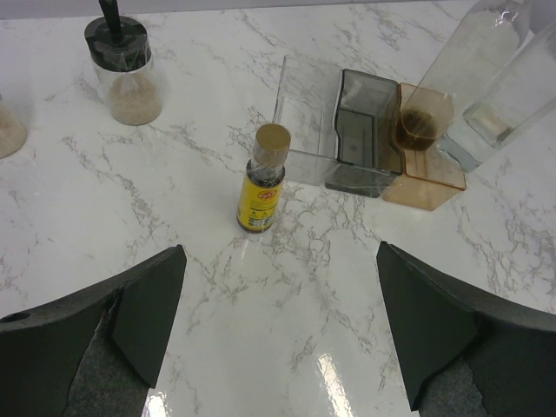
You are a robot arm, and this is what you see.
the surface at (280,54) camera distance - 21.6in
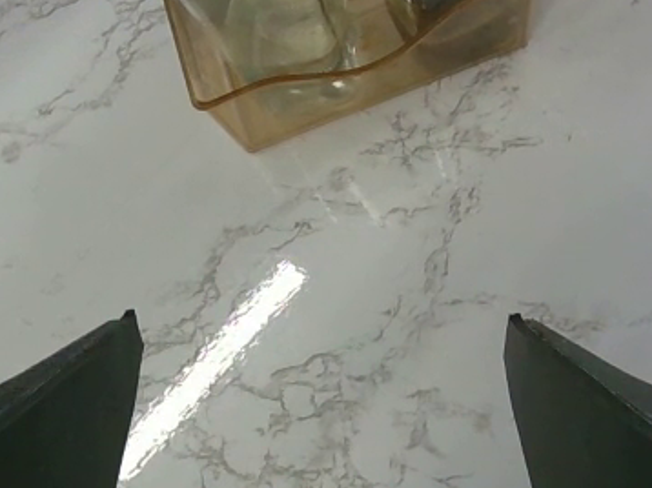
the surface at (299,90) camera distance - 12.8in
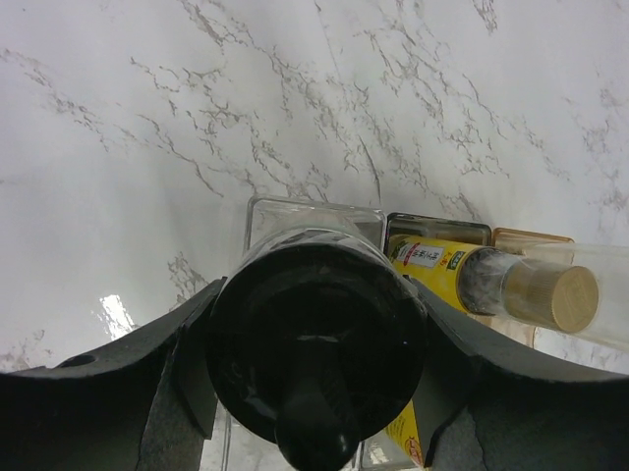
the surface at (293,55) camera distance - 10.4in
